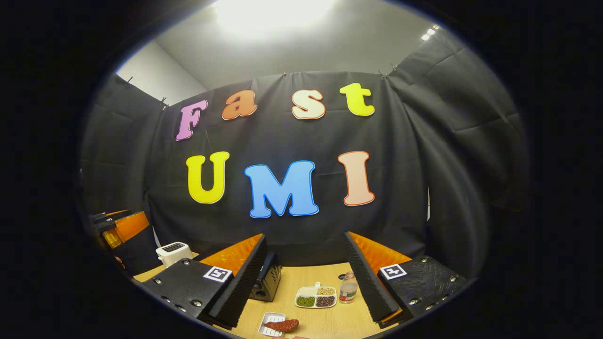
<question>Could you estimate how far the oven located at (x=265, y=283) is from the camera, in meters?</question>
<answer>0.369 meters</answer>
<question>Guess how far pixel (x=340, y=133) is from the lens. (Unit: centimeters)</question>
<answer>75.3 centimeters</answer>
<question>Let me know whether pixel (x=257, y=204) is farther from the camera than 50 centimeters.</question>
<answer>yes</answer>
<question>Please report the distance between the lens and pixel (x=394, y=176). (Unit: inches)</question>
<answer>27.6 inches</answer>
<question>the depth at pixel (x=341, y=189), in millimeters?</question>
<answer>717 millimeters</answer>
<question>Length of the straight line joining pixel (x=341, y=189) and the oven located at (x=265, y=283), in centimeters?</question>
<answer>57.8 centimeters</answer>
